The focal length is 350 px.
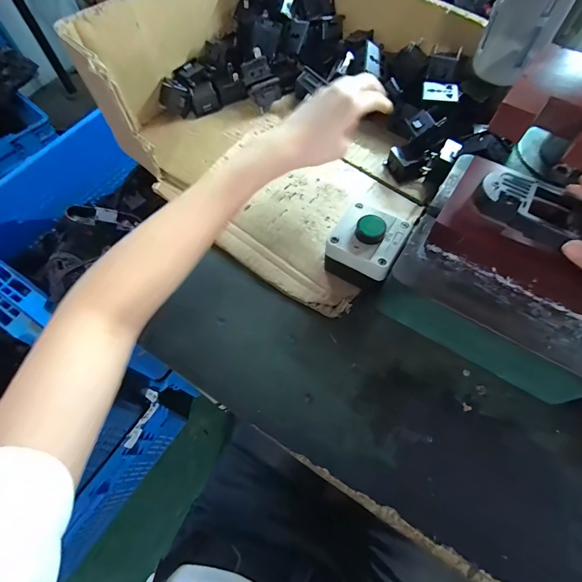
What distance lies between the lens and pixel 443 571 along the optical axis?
1.240 ft

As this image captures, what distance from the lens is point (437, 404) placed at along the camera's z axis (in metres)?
0.327

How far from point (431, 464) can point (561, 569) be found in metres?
0.111

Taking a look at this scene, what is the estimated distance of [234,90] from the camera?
1.622 feet

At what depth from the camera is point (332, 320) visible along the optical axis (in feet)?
1.185

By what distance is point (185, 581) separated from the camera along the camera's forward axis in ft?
1.187

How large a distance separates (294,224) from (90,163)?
0.571 m

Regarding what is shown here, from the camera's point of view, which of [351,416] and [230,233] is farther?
[230,233]

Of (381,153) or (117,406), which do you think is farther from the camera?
(117,406)

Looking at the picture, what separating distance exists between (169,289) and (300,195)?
0.684 ft

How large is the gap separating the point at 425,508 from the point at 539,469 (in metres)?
0.108

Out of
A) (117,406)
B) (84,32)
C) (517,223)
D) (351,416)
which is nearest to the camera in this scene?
(517,223)

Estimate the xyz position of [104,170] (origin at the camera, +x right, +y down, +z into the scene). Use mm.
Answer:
(-413, -266, 772)

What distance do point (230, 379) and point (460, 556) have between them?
0.784 feet

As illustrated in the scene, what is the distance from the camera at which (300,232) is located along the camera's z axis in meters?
0.408

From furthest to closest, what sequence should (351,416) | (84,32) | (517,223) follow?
1. (84,32)
2. (351,416)
3. (517,223)

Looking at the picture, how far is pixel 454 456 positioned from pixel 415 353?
0.095 meters

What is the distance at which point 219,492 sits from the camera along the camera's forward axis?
44.3 cm

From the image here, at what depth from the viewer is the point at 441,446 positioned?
12.15 inches

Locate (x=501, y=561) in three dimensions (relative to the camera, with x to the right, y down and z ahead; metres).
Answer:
(0.165, 0.212, 0.273)

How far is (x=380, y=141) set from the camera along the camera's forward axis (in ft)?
1.550

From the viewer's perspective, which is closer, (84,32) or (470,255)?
(470,255)

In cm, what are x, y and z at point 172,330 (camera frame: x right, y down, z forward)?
(-12.0, 4.0, 35.2)
